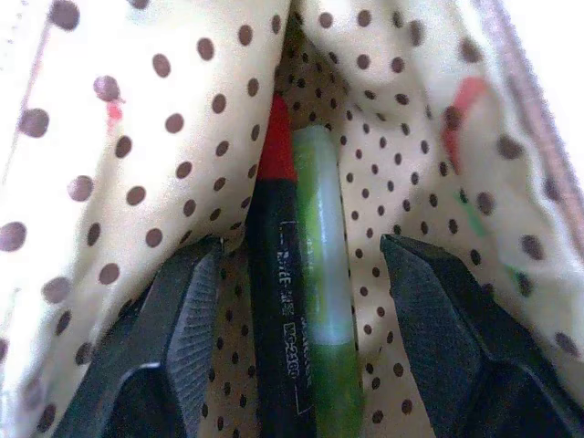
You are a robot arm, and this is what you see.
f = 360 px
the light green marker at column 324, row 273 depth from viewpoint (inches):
5
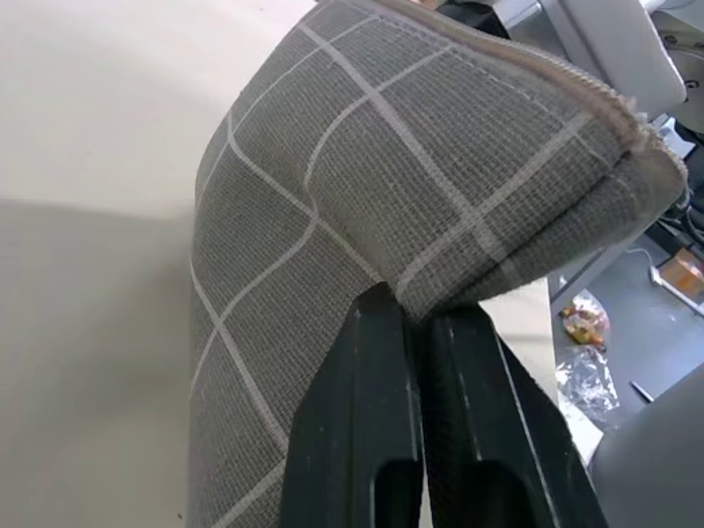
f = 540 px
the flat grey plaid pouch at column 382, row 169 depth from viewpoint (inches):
4
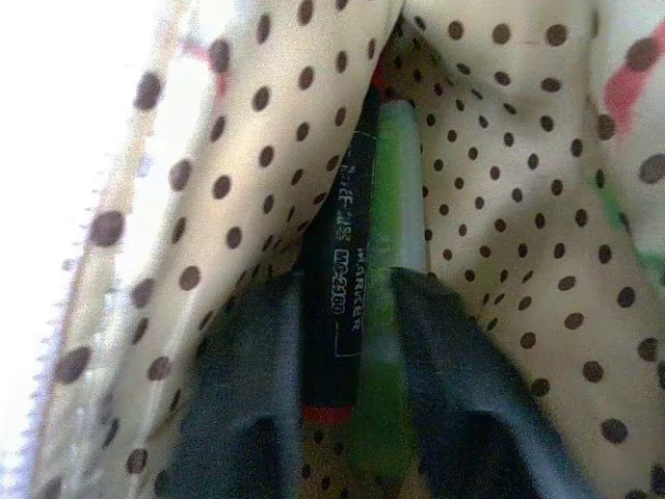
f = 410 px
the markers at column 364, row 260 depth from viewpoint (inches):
4
